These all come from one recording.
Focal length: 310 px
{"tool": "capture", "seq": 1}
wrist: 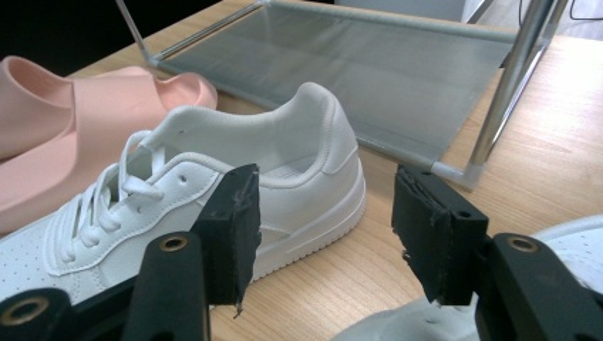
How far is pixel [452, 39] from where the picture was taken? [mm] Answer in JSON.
{"value_mm": 405}
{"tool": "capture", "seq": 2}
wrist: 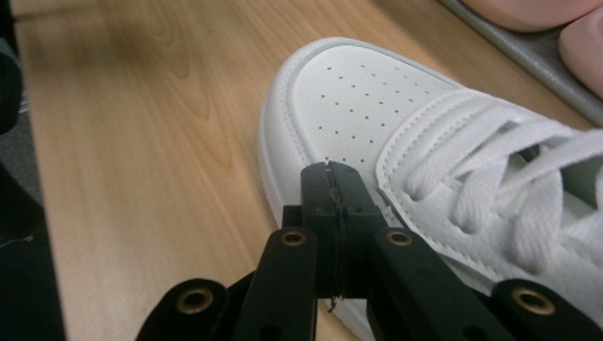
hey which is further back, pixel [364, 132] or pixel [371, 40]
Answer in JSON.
{"value": "pixel [371, 40]"}
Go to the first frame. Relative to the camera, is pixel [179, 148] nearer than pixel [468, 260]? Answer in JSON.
{"value": false}
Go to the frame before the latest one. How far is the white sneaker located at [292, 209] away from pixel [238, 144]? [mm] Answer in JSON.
{"value_mm": 70}
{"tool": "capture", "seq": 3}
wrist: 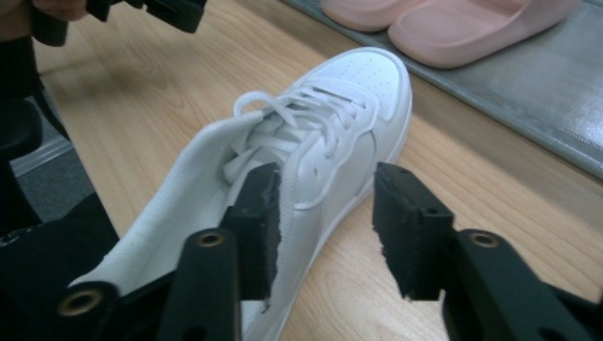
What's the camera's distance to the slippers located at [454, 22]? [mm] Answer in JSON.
{"value_mm": 306}
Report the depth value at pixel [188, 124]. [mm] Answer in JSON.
{"value_mm": 291}
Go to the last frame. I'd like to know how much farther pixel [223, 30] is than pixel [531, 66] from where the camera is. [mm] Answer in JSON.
{"value_mm": 73}
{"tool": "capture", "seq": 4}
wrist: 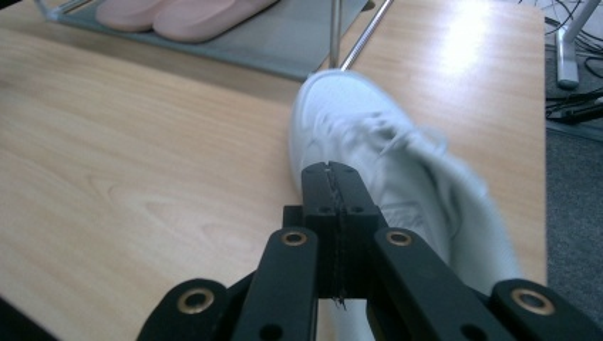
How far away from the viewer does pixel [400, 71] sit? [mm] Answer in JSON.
{"value_mm": 358}
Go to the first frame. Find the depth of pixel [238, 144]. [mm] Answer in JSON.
{"value_mm": 223}
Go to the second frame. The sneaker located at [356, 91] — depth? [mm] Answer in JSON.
{"value_mm": 155}
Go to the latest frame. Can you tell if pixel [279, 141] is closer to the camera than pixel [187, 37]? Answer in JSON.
{"value": true}
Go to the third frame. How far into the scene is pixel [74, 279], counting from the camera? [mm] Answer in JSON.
{"value_mm": 260}
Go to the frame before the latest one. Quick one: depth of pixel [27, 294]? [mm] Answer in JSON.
{"value_mm": 246}
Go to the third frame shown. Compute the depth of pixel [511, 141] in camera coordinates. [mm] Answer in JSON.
{"value_mm": 258}
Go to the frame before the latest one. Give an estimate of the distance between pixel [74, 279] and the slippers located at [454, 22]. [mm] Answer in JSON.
{"value_mm": 423}
